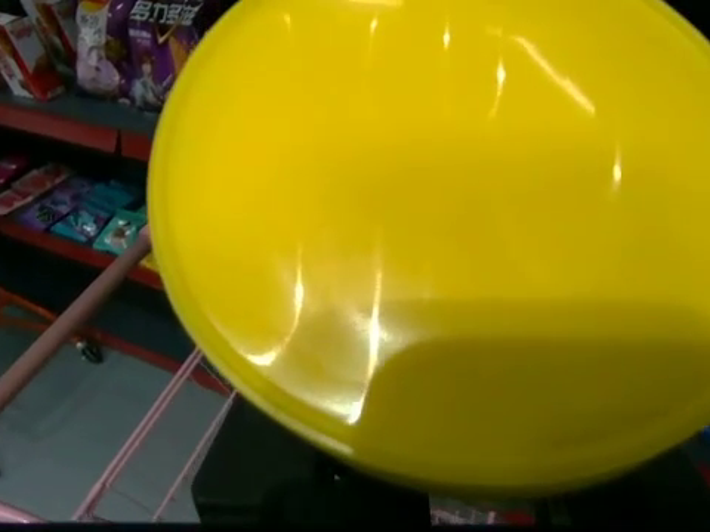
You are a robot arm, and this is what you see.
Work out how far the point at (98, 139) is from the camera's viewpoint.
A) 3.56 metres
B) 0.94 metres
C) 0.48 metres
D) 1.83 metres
B) 0.94 metres
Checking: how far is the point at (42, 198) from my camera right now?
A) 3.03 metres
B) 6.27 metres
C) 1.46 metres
C) 1.46 metres
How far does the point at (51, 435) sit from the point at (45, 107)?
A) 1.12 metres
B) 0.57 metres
A) 1.12 metres
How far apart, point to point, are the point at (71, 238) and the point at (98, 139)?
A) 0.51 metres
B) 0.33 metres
A) 0.51 metres
